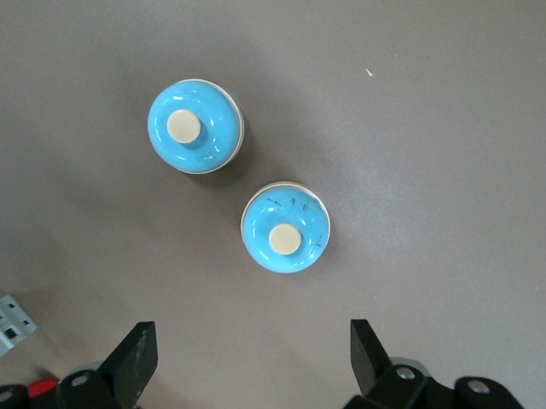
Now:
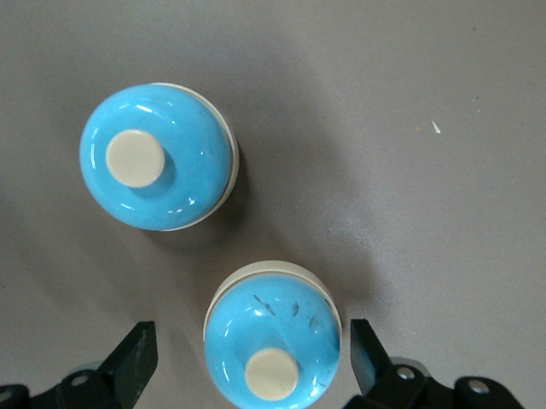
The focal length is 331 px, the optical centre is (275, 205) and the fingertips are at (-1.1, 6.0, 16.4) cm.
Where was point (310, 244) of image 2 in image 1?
[298, 167]
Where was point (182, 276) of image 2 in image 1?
[221, 203]
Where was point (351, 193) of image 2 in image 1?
[320, 128]
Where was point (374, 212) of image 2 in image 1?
[338, 137]
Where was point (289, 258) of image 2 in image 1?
[286, 178]
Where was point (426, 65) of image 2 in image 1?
[354, 31]
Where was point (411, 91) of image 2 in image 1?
[348, 51]
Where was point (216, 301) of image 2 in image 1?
[246, 210]
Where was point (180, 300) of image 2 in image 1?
[221, 217]
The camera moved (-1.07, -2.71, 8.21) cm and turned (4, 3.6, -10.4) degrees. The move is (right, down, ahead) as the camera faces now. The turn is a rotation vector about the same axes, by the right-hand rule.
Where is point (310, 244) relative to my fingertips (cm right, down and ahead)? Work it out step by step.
Match in image 1: (298, 167)
Lens distortion: small
With the camera's turn undone = (298, 167) rotated by (-4, -3.6, 10.4) degrees = (282, 193)
Disparity in y = 193 - 244 = -51 px
Pixels from centre = 193 - 205 = -12 px
Depth = (focal length * move down - pixels from centre * move ahead) / disparity = (331 * (-2.71) - (-12) * 8.21) / (-51) = (-897.01 - (-98.52)) / (-51) = -798.49 / (-51) = 15.7 cm
Right of the camera = (x - centre x) * depth / focal length = (310 - 275) * 15.7 / 331 = 1.7 cm
Down from the camera = (y - centre y) * depth / focal length = (244 - 205) * 15.7 / 331 = 1.8 cm
Offset = (right, down, depth) - fingertips = (1.7, 1.8, 15.7) - (-1.1, 6.0, 16.4) = (2.8, -4.2, -0.7) cm
Between the fingers? no
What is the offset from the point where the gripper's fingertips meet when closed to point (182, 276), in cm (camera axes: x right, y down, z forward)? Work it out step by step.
Match in image 1: (221, 203)
Lens distortion: small
With the camera's turn undone = (221, 203) rotated by (-4, -3.6, 10.4) degrees = (199, 214)
Disparity in y = 214 - 276 = -62 px
Pixels from centre = 214 - 205 = 9 px
Depth = (focal length * move down - pixels from centre * move ahead) / disparity = (331 * (-2.71) - 9 * 8.21) / (-62) = (-897.01 - 73.89) / (-62) = -970.9 / (-62) = 15.7 cm
Right of the camera = (x - centre x) * depth / focal length = (182 - 275) * 15.7 / 331 = -4.4 cm
Down from the camera = (y - centre y) * depth / focal length = (276 - 205) * 15.7 / 331 = 3.4 cm
Offset = (right, down, depth) - fingertips = (-4.4, 3.4, 15.7) - (-1.1, 6.0, 16.4) = (-3.3, -2.6, -0.7) cm
Between the fingers? no
